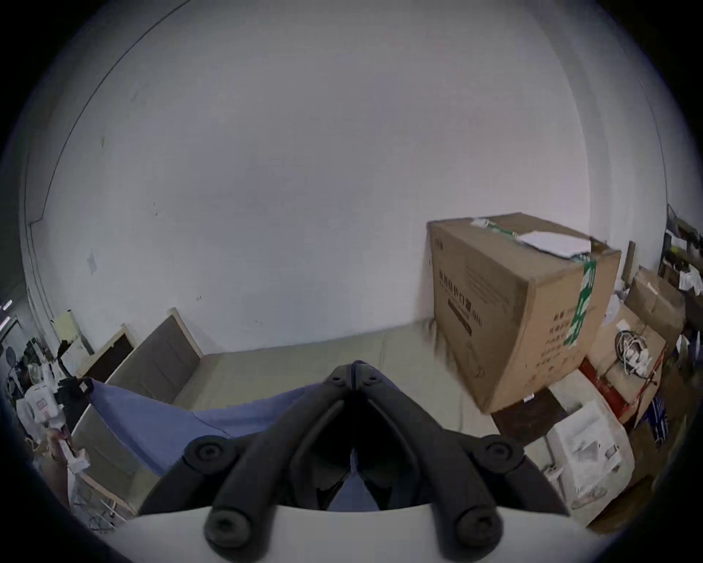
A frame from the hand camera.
Does the point at (395,101) or the point at (272,388) sit farther from the camera?
The point at (272,388)

Check if the point at (273,208) is closer to camera than the point at (387,142).
No

For my depth test, please say which of the point at (297,174) and the point at (364,360) is the farther object.
The point at (364,360)

Measure the point at (457,256) to the point at (364,360), straight line.
0.585 metres

How far away does the point at (457,256) sit from the point where this was shot?
0.635 metres

Judging from the image, how far is the point at (273,208) from the point at (387,142)?
0.550 metres

